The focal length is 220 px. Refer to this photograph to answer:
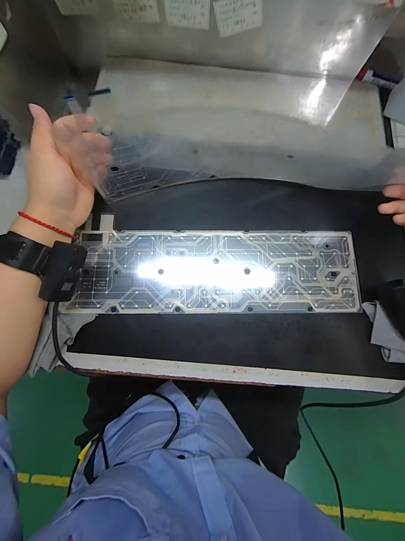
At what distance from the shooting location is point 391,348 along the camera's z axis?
299 millimetres

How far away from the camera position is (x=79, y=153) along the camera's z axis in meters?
0.30

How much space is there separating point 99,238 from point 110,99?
0.21 metres

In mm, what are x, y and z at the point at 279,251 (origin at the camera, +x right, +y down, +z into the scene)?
(114, -29, 329)

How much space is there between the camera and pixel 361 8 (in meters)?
0.28

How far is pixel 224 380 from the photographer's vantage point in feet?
0.96

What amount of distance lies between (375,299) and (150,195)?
366 millimetres

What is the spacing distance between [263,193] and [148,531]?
1.337 feet

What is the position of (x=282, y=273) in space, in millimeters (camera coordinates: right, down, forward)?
(118, 4, 324)

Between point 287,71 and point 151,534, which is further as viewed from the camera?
point 287,71

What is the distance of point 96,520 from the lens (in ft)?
0.66

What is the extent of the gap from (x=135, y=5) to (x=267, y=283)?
416 mm

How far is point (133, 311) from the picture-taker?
0.31 m

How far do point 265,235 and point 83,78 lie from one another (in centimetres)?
43.3

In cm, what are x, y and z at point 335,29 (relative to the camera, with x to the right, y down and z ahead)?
(18.0, -32.5, 29.8)

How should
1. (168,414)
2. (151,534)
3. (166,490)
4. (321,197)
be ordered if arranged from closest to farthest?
(151,534) < (166,490) < (321,197) < (168,414)

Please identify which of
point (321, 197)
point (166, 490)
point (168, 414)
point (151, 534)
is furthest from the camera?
point (168, 414)

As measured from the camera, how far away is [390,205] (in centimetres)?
29.5

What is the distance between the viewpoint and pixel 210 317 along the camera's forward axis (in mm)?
308

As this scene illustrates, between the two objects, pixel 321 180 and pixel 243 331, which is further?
pixel 321 180

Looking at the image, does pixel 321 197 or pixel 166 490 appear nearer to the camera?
pixel 166 490

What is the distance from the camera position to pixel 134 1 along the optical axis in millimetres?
292

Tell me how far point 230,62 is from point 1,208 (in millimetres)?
443
